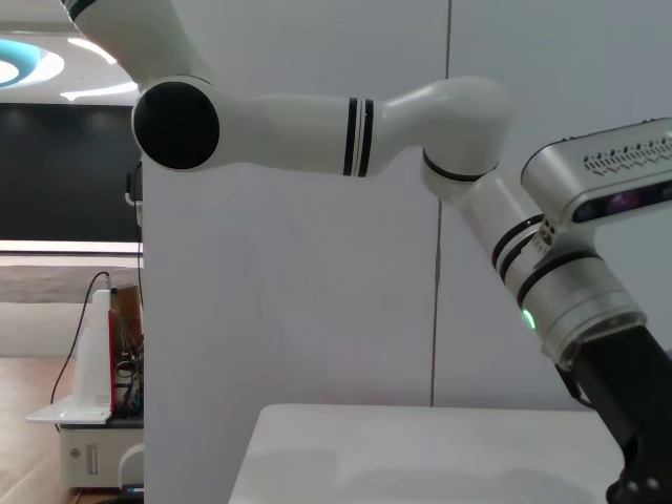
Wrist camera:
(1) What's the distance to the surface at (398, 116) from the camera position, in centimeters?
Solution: ~47.7 cm
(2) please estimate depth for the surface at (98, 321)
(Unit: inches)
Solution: ~81.3 in
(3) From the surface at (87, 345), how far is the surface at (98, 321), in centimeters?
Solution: ~8.4 cm
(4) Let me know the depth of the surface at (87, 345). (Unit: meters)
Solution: ~2.064 m
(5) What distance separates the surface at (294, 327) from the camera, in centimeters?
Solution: ~83.5 cm
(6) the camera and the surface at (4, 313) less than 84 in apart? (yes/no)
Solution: No
